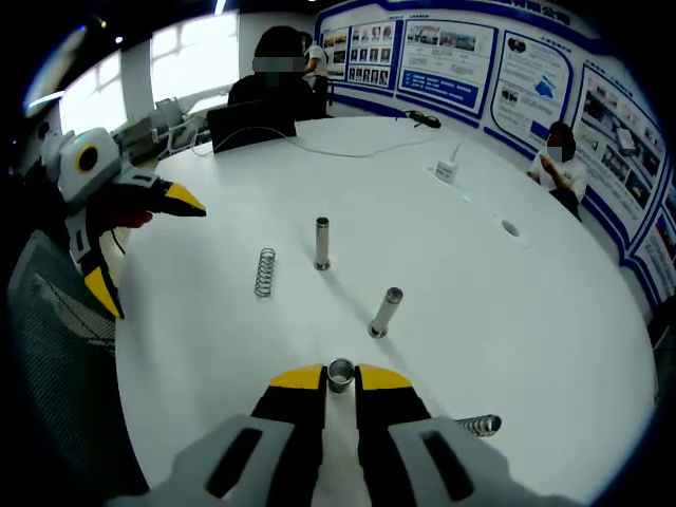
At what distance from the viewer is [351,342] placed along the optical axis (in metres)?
0.175

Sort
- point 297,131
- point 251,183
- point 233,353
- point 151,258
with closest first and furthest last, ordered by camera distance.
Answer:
point 233,353, point 151,258, point 251,183, point 297,131

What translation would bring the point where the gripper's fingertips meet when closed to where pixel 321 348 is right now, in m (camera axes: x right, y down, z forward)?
(-0.020, 0.008, 0.044)

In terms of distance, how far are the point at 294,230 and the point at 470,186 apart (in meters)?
0.381

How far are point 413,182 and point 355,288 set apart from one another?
0.263 m

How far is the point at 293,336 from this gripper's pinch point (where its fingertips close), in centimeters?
6.6

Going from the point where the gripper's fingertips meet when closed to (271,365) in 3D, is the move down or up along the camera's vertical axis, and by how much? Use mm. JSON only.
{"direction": "down", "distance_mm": 21}

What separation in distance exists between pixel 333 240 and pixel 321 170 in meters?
0.186

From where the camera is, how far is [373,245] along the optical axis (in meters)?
0.253

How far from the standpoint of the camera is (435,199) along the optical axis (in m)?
0.340

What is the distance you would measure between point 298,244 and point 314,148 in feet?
1.031

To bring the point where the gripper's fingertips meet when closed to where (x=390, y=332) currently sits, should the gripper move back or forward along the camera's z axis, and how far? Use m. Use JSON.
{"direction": "forward", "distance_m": 0.057}

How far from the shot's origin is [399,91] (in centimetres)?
206.0

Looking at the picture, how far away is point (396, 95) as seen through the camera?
84.17 inches

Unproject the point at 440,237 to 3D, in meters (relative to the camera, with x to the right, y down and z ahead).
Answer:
(0.132, -0.032, 0.274)

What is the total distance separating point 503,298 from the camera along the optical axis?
0.212m

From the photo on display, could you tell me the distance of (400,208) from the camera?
0.309 metres

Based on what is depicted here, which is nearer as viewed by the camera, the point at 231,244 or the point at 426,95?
the point at 231,244

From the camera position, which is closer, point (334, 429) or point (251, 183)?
point (334, 429)

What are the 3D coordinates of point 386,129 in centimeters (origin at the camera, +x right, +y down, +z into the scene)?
(14.5, -43.3, 63.1)

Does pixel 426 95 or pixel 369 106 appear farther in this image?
pixel 369 106

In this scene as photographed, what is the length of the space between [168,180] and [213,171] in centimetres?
12.7

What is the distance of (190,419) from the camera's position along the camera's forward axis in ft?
0.363

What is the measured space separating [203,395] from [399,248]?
249mm

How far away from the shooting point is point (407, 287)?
0.216m

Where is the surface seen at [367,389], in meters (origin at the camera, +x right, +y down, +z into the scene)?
(0.010, 0.051, 0.078)

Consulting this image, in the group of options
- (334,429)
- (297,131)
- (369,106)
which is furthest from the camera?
(369,106)
